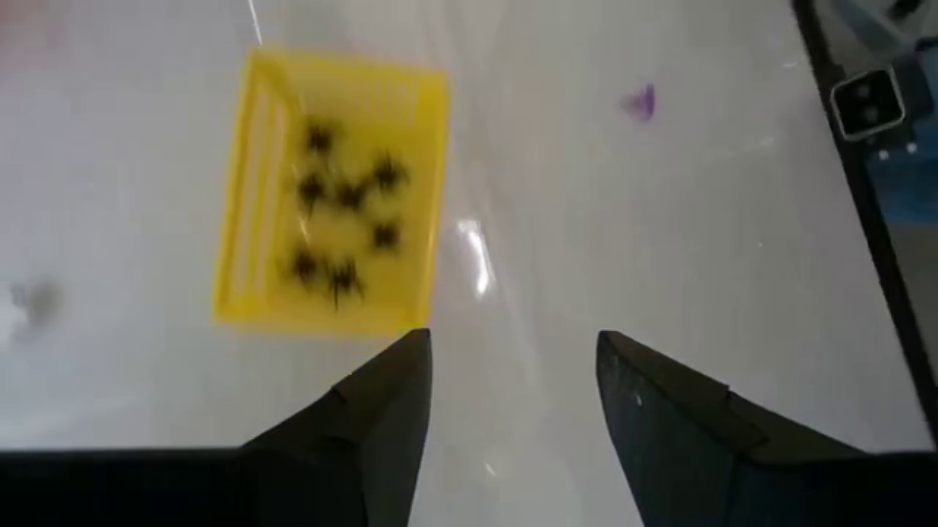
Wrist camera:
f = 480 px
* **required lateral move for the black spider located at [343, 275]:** Left.
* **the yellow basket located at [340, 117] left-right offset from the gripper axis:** Left 9.8 cm.
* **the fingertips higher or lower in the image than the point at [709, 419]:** Higher.
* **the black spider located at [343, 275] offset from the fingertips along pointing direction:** 19.0 cm.
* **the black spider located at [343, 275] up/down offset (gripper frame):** Down 5.4 cm.
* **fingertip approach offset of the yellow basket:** 23.0 cm.
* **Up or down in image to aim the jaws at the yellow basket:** Up.
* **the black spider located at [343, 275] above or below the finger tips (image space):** Above.
